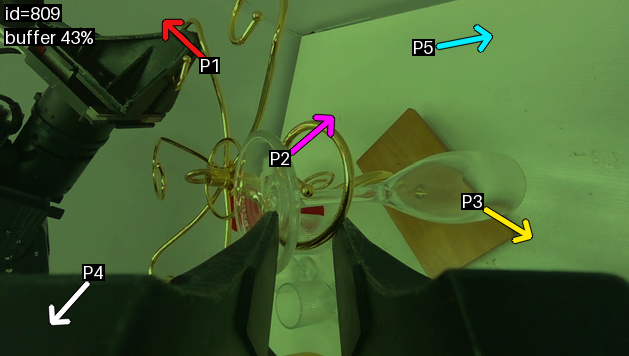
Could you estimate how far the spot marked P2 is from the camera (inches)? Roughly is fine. 25 inches
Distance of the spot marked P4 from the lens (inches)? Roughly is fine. 1 inch
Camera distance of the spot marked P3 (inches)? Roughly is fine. 14 inches
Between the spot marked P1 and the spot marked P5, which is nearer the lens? the spot marked P5
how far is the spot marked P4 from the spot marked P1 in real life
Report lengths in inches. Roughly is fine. 27 inches
